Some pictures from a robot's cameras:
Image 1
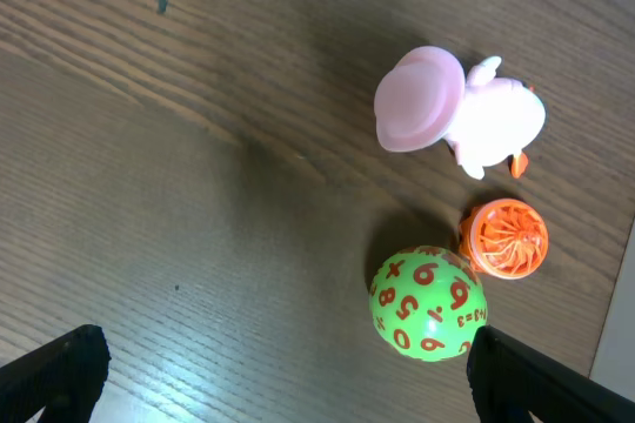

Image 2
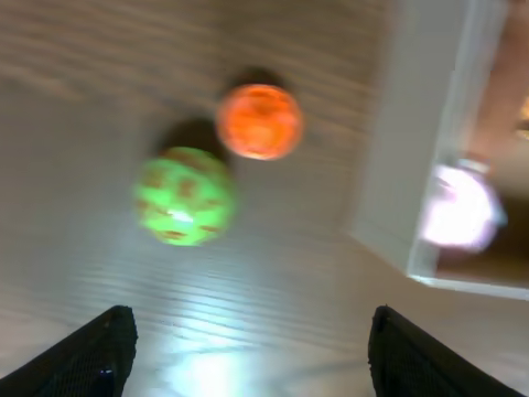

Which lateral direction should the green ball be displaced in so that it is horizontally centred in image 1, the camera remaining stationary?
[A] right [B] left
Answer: B
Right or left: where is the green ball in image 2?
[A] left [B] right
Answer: A
